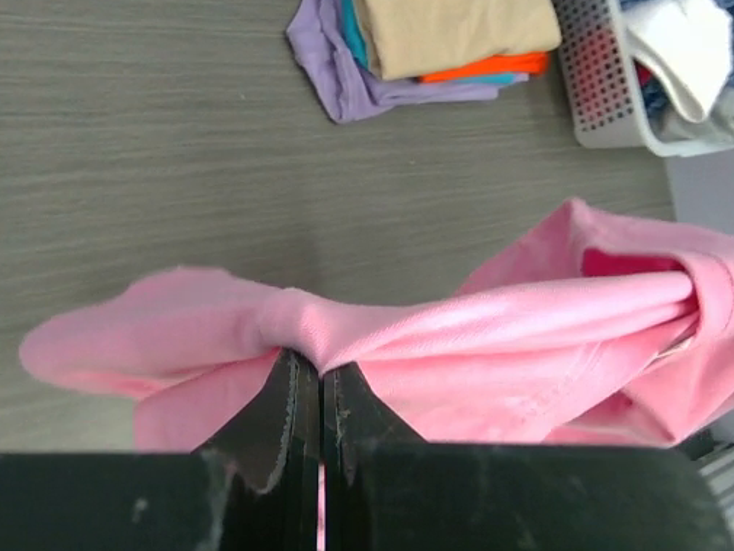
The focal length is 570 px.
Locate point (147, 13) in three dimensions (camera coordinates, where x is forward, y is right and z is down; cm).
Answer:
(43.6, -17.2, -20.5)

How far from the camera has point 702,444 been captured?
0.779m

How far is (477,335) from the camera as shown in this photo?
0.509 feet

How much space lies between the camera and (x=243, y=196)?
0.462m

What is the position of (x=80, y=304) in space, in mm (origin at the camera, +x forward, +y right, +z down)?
(390, -202, 20)

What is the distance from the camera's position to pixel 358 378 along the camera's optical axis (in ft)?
0.363

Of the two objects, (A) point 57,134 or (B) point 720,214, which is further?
(B) point 720,214

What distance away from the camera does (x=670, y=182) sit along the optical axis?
796 mm

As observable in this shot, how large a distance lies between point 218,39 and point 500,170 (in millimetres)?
314

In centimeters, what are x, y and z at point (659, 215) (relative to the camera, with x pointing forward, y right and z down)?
(75.5, 37.5, -7.6)

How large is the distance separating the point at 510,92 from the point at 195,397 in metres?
0.564

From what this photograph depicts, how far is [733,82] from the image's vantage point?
61.0 cm

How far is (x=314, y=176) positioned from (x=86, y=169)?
0.185m

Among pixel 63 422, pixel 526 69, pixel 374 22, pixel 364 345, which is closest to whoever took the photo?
pixel 364 345

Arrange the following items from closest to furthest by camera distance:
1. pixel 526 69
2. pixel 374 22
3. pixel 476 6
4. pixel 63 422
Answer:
pixel 63 422 → pixel 374 22 → pixel 476 6 → pixel 526 69

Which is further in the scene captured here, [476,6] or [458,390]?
[476,6]

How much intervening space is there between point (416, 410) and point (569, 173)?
57.2 cm

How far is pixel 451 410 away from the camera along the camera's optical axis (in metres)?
0.174

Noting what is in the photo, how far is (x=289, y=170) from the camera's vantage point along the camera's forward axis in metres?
0.486

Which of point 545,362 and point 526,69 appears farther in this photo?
point 526,69

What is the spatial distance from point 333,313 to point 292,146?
379 millimetres

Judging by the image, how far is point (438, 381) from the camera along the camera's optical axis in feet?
0.538

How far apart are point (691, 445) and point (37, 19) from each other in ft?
2.815
